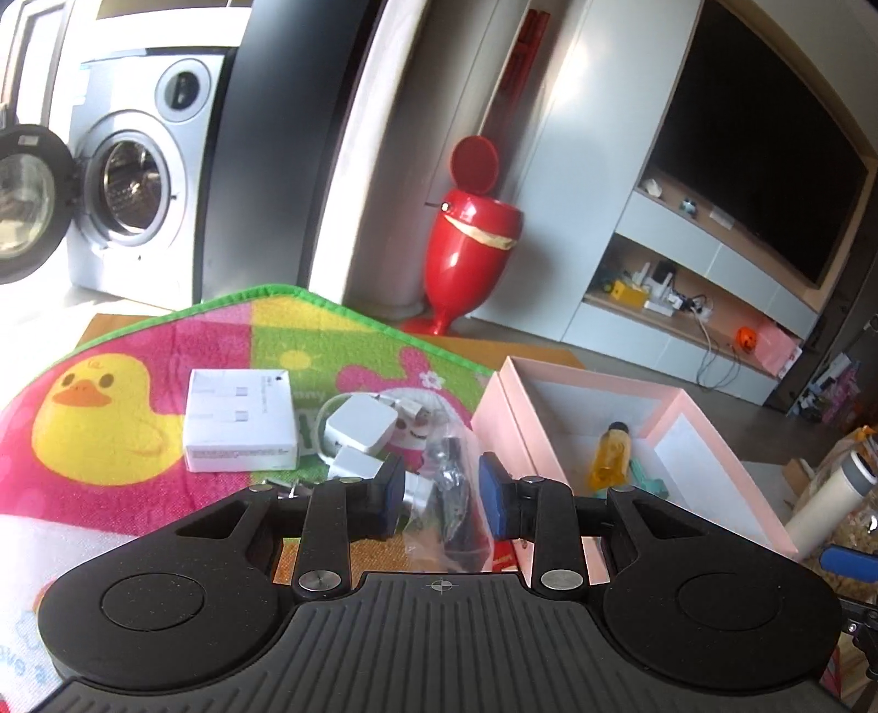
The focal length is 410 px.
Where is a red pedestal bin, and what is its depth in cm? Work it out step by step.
Pixel: (472, 231)
Edge pixels: (432, 230), (510, 253)
Size in the image = sqrt((510 - 432)^2 + (253 - 230)^2) = 81 px
Physical size: about 23.3 cm
Depth = focal length * physical size / size in the image = 410 * 23.3 / 81 = 117.9 cm
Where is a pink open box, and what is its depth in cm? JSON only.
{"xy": [708, 439], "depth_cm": 30.0}
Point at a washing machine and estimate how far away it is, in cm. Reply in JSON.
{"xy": [132, 187], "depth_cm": 94.4}
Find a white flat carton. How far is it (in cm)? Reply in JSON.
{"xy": [239, 420], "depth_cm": 21.5}
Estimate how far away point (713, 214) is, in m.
1.62
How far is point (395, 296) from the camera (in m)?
1.42
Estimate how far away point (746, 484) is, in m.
0.25
